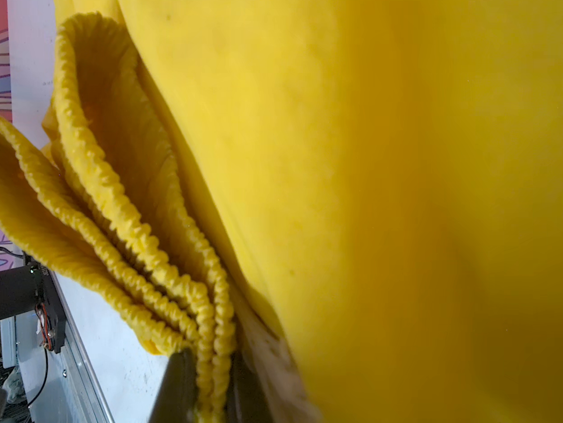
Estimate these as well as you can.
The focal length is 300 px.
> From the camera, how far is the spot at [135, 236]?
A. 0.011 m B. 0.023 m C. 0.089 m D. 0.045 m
C
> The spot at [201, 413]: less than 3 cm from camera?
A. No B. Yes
A
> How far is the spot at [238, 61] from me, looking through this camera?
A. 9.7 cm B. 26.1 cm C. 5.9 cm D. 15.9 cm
C
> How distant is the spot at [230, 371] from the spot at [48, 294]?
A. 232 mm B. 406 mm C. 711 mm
B
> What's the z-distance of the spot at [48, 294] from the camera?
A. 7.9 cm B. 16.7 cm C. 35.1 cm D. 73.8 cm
C
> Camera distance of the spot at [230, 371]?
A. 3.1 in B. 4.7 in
A
